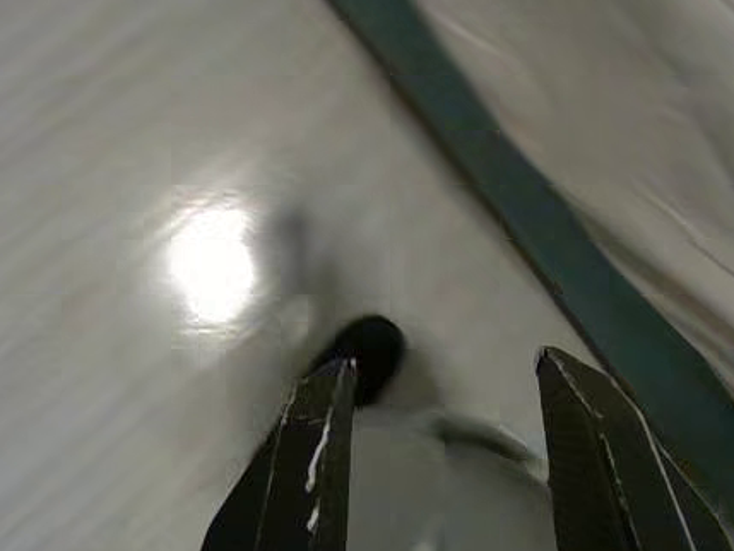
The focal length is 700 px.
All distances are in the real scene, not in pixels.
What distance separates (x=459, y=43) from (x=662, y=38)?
119 millimetres

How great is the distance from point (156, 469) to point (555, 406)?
56.7 centimetres

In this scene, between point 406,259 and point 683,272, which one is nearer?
point 683,272

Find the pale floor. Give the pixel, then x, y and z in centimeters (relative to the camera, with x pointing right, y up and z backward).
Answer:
[31, 199], at (-28.1, 6.4, -59.7)

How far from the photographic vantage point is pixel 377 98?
2.062 feet

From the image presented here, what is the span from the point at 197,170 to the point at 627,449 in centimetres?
57.2

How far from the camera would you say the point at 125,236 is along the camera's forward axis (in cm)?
60.9

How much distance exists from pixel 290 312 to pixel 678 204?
0.40 m

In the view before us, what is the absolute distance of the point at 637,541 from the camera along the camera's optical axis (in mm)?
71

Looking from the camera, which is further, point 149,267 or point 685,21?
point 149,267

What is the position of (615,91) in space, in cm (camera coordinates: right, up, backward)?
(10.1, 7.5, -28.1)

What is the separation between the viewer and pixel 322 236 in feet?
2.06

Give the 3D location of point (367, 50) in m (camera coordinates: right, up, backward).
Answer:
(0.000, 0.202, -0.627)

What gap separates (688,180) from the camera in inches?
10.99

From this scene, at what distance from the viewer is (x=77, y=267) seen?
0.60 meters

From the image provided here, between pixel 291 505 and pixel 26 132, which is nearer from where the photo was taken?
pixel 291 505

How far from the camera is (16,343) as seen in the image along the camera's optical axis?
59.9 cm

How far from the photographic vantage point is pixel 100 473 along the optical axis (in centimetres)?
60.3
